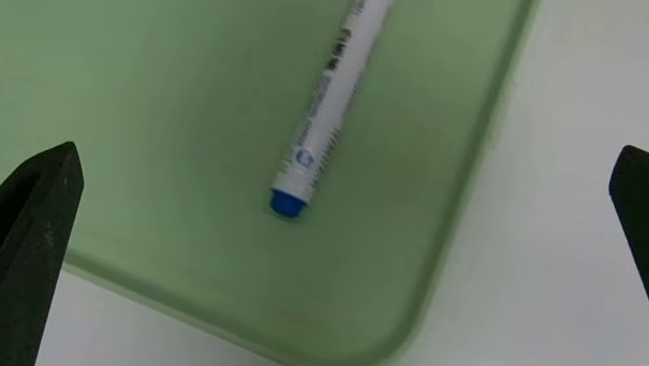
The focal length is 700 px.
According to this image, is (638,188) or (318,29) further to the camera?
(318,29)

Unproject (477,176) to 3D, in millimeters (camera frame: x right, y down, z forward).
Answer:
(62, -2, 289)

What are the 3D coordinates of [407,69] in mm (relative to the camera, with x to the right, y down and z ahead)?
(34, -48, 298)

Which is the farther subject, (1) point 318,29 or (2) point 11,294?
(1) point 318,29

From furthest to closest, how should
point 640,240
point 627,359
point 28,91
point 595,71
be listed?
point 28,91, point 595,71, point 627,359, point 640,240

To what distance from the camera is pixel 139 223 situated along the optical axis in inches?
11.71

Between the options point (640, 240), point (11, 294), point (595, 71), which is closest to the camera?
point (11, 294)

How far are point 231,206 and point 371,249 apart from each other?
0.062m

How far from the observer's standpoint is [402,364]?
278 millimetres

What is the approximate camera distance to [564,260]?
0.279 meters

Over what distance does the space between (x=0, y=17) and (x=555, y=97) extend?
0.831ft

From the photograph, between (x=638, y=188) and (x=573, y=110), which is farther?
(x=573, y=110)

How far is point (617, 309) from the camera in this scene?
0.899ft

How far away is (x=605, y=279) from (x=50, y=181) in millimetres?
232

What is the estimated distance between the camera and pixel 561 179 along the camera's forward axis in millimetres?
286

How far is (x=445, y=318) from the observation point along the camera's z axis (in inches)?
11.02

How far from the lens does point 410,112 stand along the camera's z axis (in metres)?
0.294

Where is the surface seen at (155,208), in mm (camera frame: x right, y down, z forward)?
(-74, 11, 298)

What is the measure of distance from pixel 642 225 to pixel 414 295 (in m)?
0.173

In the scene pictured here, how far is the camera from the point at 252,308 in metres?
0.286

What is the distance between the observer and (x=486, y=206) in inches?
11.28

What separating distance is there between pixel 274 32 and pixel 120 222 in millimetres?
107

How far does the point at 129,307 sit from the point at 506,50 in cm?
19.2
